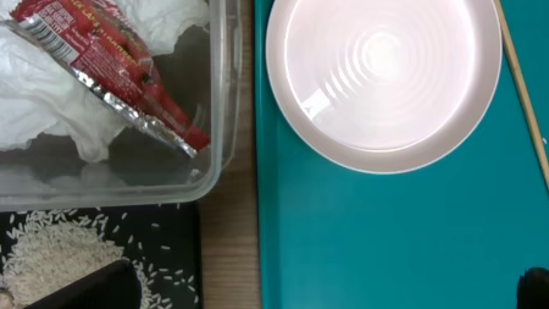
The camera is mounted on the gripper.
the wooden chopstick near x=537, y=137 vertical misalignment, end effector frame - down 79 mm
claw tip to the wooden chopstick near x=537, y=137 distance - 320 mm
